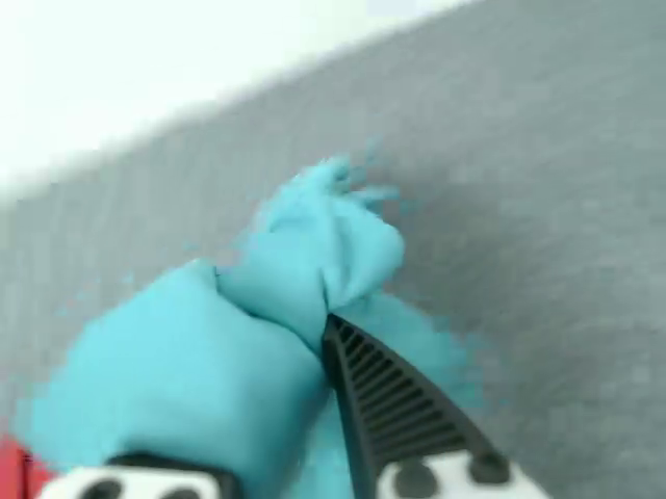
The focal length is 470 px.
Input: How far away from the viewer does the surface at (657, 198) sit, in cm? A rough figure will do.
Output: roughly 32 cm
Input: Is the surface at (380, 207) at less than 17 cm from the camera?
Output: no
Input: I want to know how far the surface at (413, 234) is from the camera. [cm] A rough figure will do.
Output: roughly 35 cm
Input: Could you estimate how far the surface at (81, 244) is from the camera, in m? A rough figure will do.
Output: roughly 0.41 m
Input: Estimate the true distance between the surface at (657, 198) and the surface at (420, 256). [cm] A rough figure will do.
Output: roughly 16 cm
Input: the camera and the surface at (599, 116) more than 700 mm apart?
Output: no
